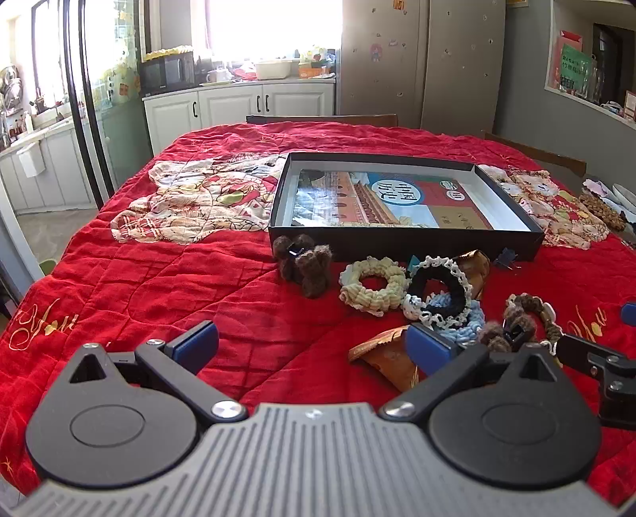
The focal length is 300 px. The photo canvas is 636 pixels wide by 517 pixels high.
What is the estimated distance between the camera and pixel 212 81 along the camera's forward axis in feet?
5.588

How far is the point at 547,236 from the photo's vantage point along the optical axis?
0.332 metres

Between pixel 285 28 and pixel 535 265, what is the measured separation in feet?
7.456

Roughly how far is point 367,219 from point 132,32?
239.4 cm

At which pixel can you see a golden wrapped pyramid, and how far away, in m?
(388, 356), 0.182 m

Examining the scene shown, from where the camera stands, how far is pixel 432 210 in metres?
0.368

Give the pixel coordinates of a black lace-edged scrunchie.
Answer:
(439, 292)

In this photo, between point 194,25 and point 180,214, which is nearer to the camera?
point 180,214

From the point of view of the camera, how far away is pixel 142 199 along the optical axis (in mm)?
399

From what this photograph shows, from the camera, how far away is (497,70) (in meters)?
1.163

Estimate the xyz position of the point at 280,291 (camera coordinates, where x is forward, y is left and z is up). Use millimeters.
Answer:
(262, 30, -35)

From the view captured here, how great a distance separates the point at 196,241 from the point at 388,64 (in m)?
1.392

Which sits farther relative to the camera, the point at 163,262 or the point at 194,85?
the point at 194,85

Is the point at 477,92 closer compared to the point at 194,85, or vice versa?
the point at 477,92

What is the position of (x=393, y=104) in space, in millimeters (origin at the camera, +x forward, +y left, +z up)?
(1362, -409, 769)

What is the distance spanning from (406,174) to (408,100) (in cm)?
116.3

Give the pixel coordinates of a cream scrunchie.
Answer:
[374,284]

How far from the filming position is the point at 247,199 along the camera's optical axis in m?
0.392

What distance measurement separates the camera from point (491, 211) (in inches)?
14.52

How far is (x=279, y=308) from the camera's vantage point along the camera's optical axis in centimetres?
24.6
